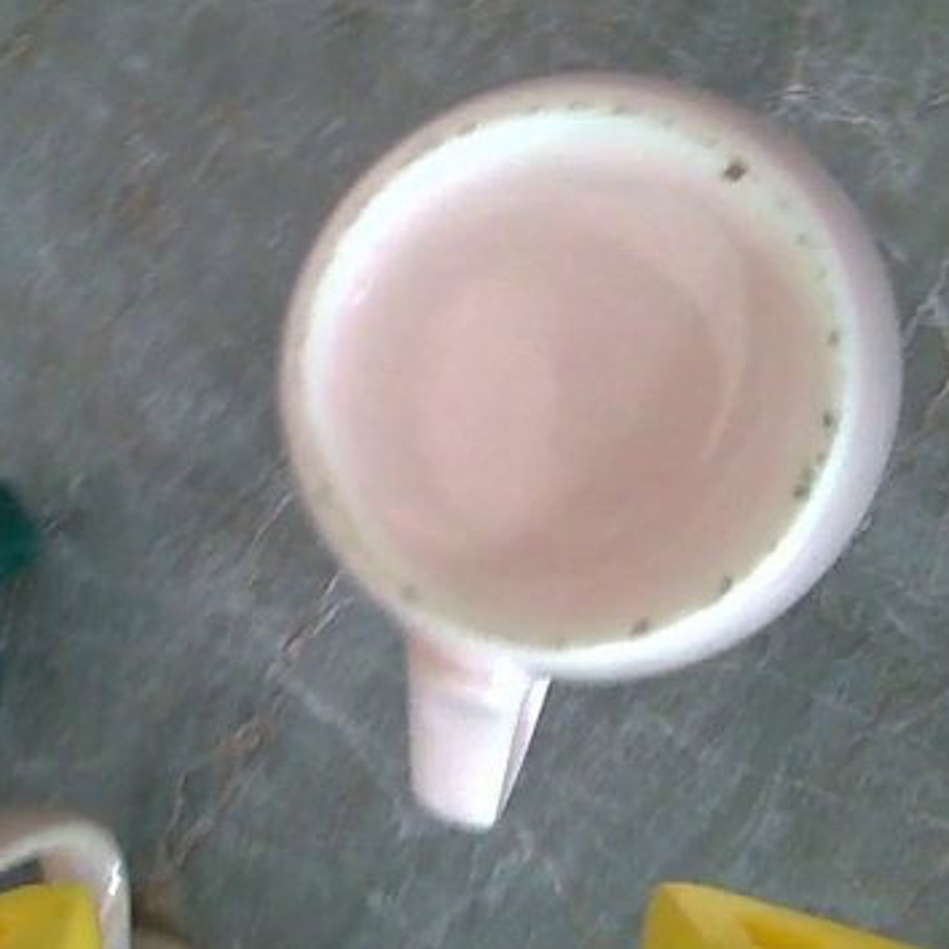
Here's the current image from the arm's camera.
* **required lateral move for the handle at (467, 727):** Right
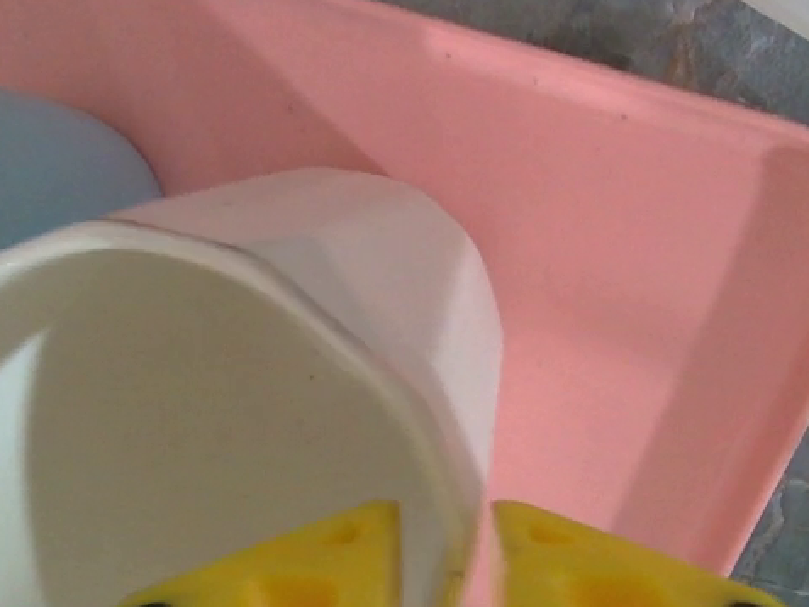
* **required lateral move for the white mug at (236, 392):** Left
